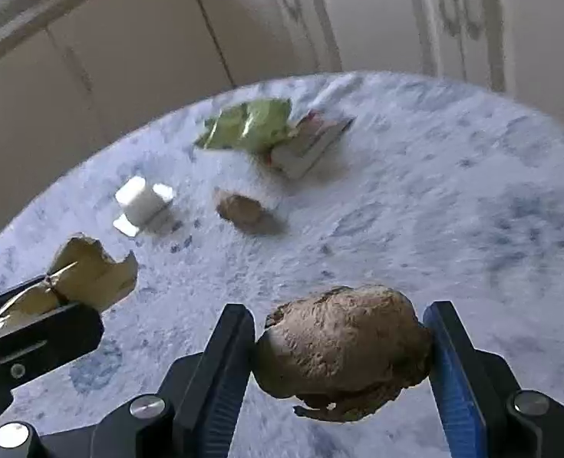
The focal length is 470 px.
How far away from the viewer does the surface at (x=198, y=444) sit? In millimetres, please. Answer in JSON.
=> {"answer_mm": 76}
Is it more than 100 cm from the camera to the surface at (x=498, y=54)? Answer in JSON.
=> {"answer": false}
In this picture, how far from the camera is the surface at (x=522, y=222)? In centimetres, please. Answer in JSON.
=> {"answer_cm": 23.3}
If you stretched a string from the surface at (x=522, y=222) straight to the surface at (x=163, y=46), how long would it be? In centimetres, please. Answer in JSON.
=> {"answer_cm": 121.4}
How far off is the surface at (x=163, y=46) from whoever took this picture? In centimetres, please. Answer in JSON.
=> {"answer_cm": 123.3}
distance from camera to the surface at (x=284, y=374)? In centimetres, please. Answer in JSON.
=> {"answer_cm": 10.8}
